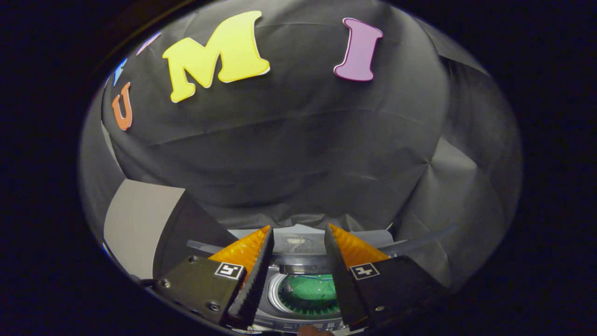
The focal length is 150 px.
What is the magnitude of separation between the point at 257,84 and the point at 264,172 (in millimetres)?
462

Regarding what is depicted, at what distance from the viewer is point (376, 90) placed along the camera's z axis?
15.61 inches

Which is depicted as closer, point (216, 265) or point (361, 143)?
point (216, 265)

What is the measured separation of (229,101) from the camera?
0.387 meters

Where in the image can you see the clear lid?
(298, 245)

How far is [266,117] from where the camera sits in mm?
463

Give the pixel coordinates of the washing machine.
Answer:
(302, 321)

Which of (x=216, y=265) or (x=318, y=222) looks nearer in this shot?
(x=216, y=265)

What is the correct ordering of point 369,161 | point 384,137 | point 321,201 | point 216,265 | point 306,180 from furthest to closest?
point 321,201 > point 306,180 > point 369,161 > point 384,137 > point 216,265

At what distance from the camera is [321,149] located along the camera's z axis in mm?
618

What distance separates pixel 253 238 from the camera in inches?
4.48

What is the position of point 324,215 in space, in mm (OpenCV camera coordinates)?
(165, 391, 1073)

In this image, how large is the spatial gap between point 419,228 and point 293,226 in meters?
0.964

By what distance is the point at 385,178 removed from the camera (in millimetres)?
626

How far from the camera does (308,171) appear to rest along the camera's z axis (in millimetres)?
731

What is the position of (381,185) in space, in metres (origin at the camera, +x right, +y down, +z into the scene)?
(0.385, 0.090, 0.659)

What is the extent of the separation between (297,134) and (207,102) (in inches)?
14.02

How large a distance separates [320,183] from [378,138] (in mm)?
426

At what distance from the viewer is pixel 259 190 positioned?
0.835m
